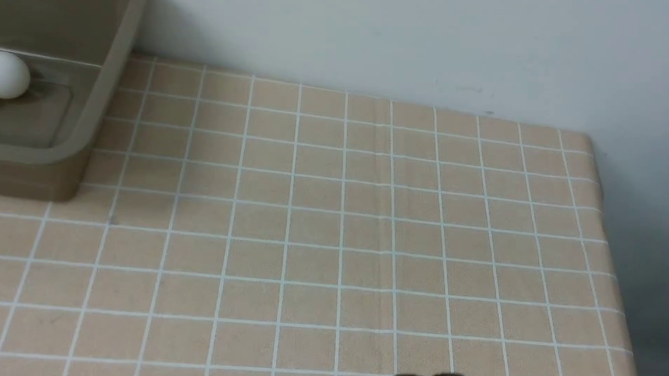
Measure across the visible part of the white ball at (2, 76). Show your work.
Actual size ≈ 4.0 cm
Edges: (2, 51), (2, 98)
Size in the image = 98 - 51 = 47 px
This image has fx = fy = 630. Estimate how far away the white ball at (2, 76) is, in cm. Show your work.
Depth = focal length * actual size / size in the image = 630 * 4.0 / 47 = 53.6 cm
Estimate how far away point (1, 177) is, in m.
0.485
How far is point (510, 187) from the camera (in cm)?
65.2
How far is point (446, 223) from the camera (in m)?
0.607
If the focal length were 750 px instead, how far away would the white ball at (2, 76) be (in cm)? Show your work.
Depth = focal length * actual size / size in the image = 750 * 4.0 / 47 = 63.8 cm
